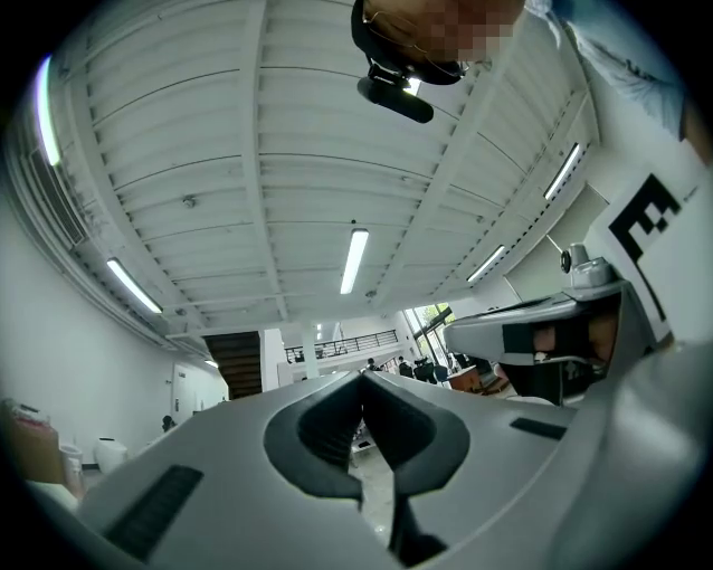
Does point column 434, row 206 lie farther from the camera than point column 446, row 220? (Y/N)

N

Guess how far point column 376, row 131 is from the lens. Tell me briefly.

Its depth is about 3.9 feet.

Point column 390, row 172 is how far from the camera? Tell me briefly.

Close to 5.1 feet.

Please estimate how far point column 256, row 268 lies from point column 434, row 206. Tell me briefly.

The distance is about 8.1 feet.

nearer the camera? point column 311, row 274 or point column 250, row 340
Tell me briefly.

Point column 311, row 274, I think.

